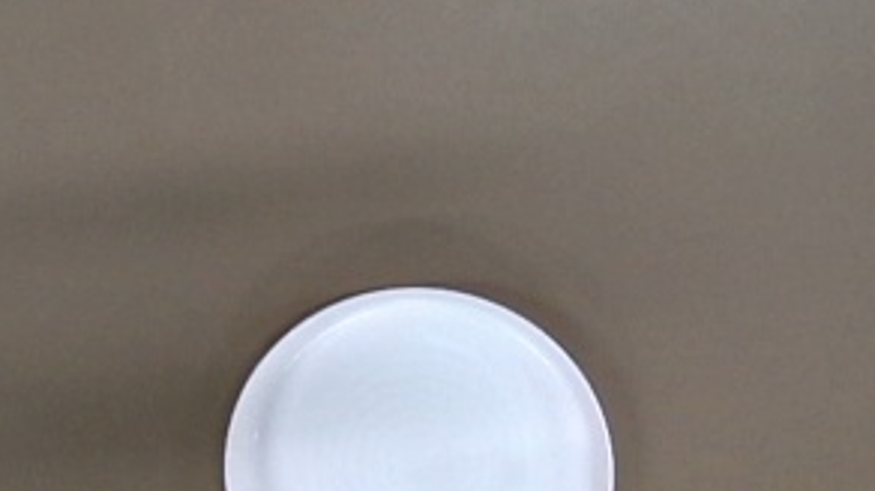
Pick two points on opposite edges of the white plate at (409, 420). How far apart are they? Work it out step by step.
True size ≈ 18.5 cm
Opposite edges: (226, 471), (612, 471)
Size in pixels = 612 − 226 = 386 px
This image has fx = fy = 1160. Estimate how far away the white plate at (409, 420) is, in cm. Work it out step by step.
Depth = focal length × true size ÷ size in pixels = 1160 × 18.5 ÷ 386 = 55.6 cm
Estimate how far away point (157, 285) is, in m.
0.554
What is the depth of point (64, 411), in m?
0.567
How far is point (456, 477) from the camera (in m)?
0.566
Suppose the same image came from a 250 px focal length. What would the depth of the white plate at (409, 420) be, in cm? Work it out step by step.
Depth = focal length × true size ÷ size in pixels = 250 × 18.5 ÷ 386 = 12.0 cm
